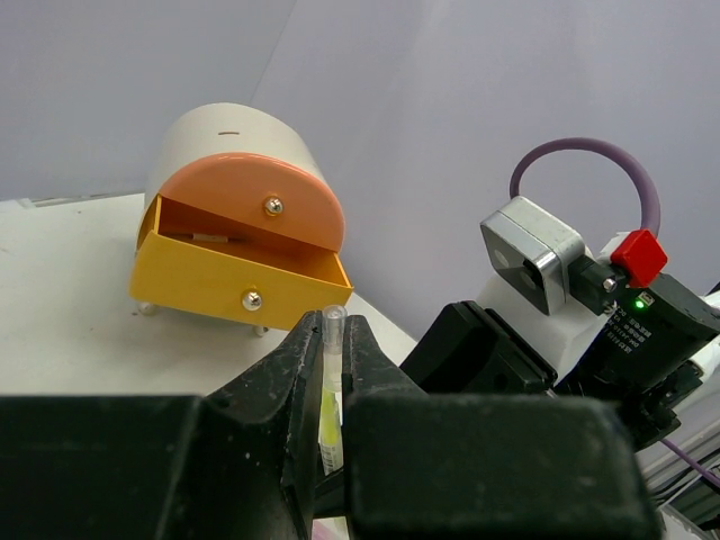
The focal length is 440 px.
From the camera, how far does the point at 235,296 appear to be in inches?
17.87

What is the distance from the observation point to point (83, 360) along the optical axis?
0.457 m

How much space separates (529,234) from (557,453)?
17.1 centimetres

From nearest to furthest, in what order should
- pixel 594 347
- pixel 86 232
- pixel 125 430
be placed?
1. pixel 125 430
2. pixel 594 347
3. pixel 86 232

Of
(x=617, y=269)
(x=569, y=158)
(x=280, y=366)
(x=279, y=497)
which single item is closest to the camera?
(x=279, y=497)

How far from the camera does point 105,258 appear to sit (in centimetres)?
58.8

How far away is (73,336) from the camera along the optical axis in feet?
1.549

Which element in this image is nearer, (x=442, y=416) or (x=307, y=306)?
(x=442, y=416)

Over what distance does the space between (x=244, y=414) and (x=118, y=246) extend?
636 millimetres

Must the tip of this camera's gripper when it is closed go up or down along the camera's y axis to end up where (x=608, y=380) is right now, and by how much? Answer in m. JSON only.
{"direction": "down", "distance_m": 0.044}

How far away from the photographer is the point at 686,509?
2.640ft

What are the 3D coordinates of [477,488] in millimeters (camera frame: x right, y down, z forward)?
(9, 15, 30)

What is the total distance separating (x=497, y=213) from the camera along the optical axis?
0.653ft

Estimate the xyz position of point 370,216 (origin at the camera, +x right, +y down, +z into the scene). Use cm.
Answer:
(3.7, -11.3, 86.6)

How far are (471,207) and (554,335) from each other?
61.4cm

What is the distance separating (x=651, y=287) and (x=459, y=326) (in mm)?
102

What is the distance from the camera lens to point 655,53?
2.011 feet

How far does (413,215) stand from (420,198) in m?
0.034

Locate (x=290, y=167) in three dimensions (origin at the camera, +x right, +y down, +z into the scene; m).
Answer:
(-0.064, -0.114, 0.468)

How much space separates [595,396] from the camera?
0.855 ft

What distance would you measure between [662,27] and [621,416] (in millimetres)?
594

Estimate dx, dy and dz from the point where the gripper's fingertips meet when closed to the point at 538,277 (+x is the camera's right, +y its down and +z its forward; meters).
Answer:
(0.084, -0.015, 0.036)

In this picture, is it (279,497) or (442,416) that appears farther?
(279,497)

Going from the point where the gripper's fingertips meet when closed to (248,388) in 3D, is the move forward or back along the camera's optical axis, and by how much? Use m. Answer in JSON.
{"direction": "back", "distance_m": 0.066}

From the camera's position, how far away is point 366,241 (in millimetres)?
886

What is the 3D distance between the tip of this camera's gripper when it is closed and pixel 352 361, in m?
0.051

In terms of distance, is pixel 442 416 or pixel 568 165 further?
pixel 568 165
